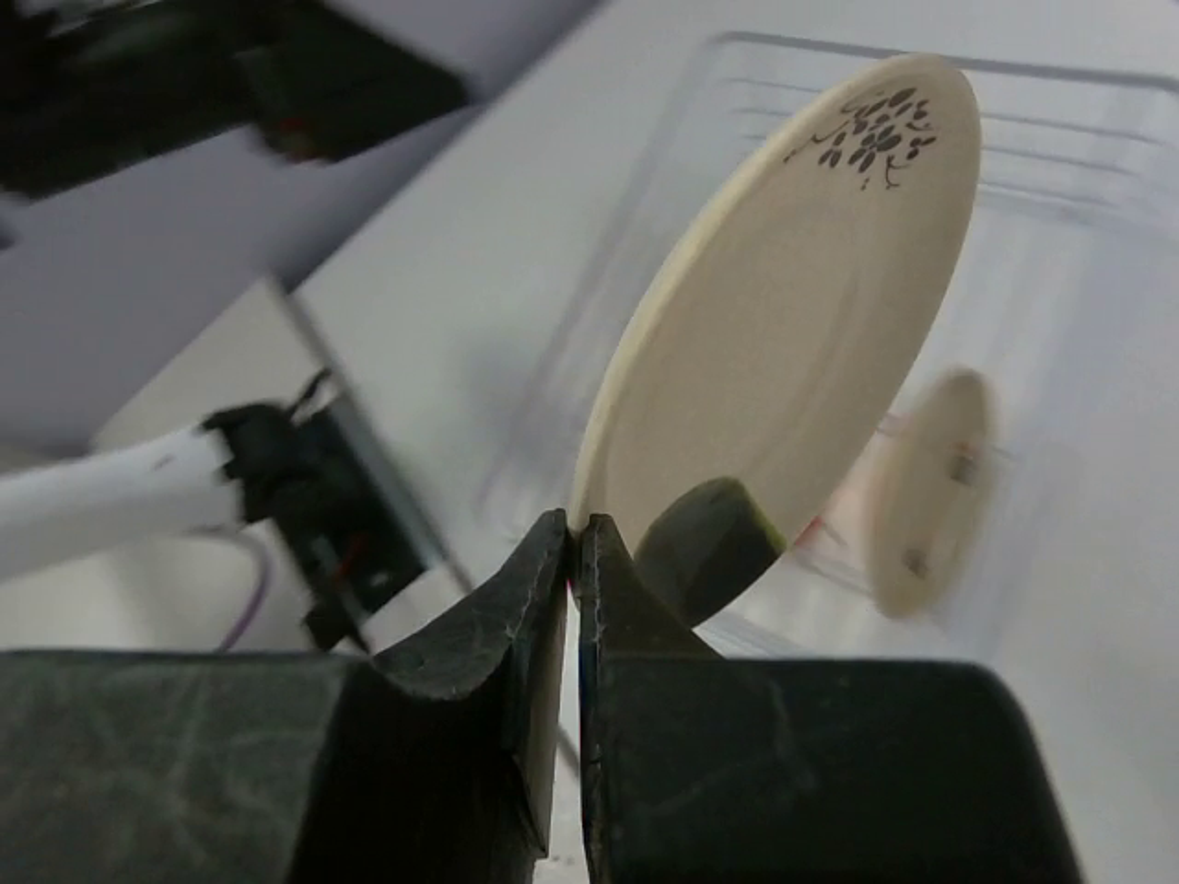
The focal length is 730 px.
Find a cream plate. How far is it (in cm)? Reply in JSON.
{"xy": [793, 314], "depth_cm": 18.1}
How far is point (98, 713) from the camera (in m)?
0.03
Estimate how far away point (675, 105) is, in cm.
65.7
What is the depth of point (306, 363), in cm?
71.3
